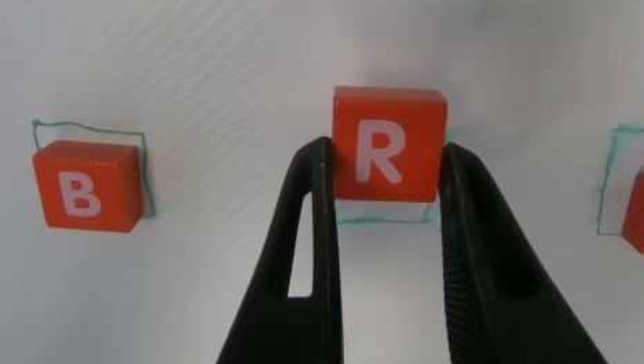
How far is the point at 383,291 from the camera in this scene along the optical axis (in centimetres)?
19.6

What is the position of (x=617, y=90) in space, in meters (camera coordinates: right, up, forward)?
(0.107, 0.033, 0.154)

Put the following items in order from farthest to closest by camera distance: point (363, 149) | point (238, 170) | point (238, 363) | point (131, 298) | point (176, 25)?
point (131, 298), point (238, 170), point (176, 25), point (363, 149), point (238, 363)

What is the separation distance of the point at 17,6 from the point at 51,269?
0.105 metres

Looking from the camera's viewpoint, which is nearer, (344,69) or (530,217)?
(344,69)

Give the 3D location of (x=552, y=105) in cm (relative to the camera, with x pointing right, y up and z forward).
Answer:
(8.4, 2.8, 15.7)

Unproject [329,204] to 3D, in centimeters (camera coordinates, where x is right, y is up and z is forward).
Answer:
(0.2, -0.5, 10.2)

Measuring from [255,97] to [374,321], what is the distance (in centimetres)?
11.5

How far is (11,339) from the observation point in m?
0.210

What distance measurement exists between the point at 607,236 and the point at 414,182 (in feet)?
0.382

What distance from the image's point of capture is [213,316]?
203 mm

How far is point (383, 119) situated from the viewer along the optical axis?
11.2 centimetres

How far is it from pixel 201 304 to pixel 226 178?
0.208 feet

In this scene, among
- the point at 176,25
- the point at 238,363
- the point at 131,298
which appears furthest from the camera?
the point at 131,298

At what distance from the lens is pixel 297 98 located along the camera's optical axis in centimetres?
15.8

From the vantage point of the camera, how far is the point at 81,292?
19.8 centimetres

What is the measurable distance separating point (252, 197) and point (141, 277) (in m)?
0.063

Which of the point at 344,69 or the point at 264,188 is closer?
the point at 344,69

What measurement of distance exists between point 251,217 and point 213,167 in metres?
0.025

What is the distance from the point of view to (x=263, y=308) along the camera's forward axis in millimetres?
79

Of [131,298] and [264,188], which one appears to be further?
[131,298]

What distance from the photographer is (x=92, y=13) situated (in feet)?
0.483

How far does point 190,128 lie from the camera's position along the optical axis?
16.4 centimetres
